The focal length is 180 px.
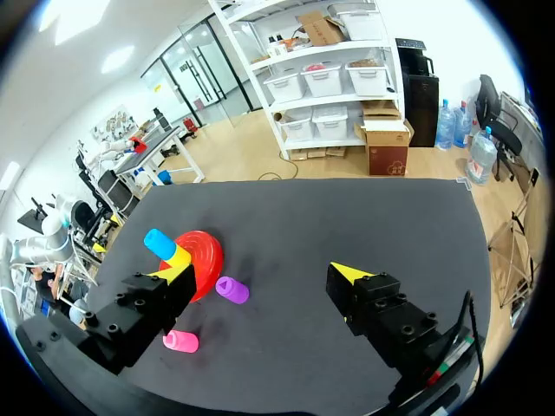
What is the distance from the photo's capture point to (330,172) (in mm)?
1520

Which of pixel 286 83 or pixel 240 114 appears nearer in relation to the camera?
pixel 286 83

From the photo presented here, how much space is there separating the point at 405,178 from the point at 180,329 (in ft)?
1.817

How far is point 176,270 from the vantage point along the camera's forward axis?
3.45 inches

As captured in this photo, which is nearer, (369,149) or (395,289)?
(395,289)

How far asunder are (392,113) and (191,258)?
151.4 centimetres

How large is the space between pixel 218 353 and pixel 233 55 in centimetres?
483.9

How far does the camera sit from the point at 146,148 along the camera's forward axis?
68.81 inches

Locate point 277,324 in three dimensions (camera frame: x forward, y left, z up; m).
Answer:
(0.233, -0.016, -0.184)

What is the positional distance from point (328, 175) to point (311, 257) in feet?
4.377

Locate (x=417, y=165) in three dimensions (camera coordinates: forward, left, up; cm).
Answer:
(116.7, -129.4, 31.8)

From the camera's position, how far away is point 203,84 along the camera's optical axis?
3.457 meters

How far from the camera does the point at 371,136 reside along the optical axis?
1.076 m

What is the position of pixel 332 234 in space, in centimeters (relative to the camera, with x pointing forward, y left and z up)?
(30.4, -11.4, -5.5)

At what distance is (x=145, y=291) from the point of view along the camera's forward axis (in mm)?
57

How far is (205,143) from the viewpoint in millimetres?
3198

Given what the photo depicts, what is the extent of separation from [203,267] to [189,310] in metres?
0.099

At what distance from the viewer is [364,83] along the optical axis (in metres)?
0.967

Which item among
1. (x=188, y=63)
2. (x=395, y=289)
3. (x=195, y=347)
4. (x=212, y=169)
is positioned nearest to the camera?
(x=395, y=289)

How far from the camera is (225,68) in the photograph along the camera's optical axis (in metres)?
3.427

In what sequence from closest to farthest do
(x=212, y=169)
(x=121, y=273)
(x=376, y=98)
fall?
(x=121, y=273), (x=376, y=98), (x=212, y=169)

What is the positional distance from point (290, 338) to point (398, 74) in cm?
155.8

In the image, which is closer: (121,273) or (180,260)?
(180,260)
